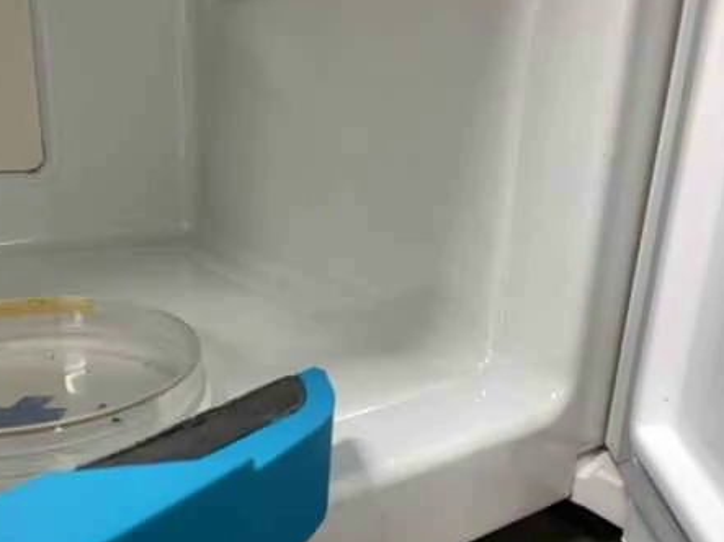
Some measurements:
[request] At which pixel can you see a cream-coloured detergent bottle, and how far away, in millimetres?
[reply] This image doesn't seem to have a cream-coloured detergent bottle in it.
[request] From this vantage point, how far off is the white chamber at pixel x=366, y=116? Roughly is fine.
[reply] 258 mm
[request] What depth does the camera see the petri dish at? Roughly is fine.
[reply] 183 mm
